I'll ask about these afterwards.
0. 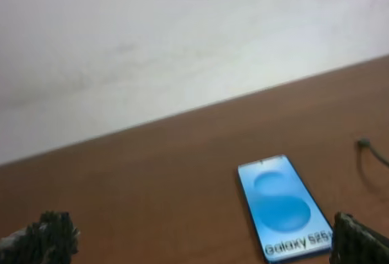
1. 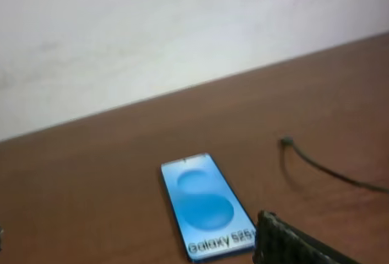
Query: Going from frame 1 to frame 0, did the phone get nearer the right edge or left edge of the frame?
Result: right edge
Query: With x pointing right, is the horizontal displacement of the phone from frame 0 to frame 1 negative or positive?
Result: negative
